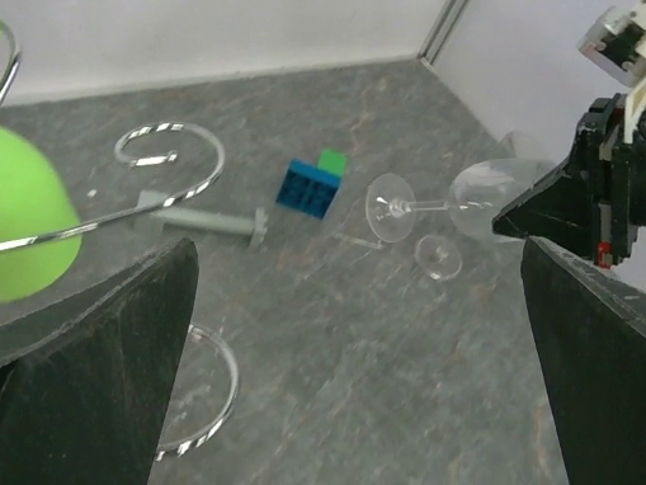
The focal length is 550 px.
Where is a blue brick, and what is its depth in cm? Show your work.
Pixel: (307, 189)
Opposite edges: (284, 180), (333, 199)
Size in pixels = √((333 - 284)² + (199 - 180)²) = 53 px
Real size ≈ 6.2 cm
Distance = focal length · real size / size in pixels = 550 · 6.2 / 53 = 64.3 cm
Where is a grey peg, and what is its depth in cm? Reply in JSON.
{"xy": [184, 217], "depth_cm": 59.0}
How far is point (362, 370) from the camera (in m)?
0.575
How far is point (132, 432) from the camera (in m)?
0.106
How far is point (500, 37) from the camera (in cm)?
95.1
